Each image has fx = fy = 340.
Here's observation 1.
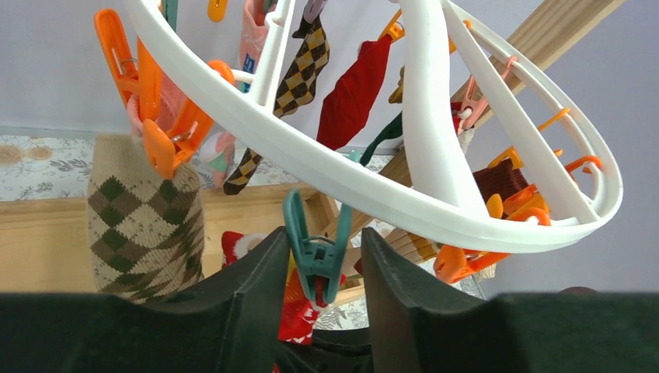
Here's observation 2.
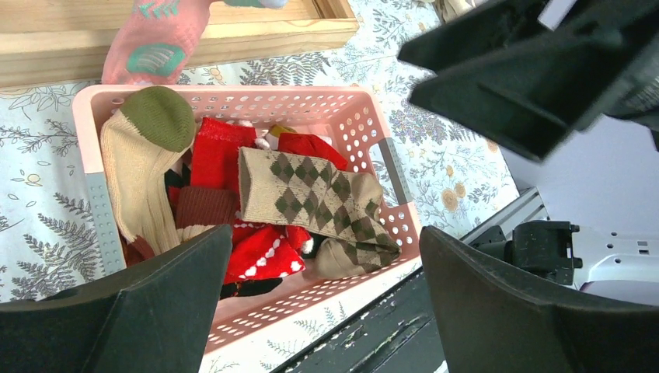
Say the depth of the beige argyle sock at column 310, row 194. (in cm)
Looks like 31.2 centimeters.

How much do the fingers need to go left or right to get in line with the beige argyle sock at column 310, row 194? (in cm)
1.7 centimeters left, more or less.

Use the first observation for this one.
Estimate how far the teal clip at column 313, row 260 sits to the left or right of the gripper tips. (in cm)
Roughly 0.6 centimeters left.

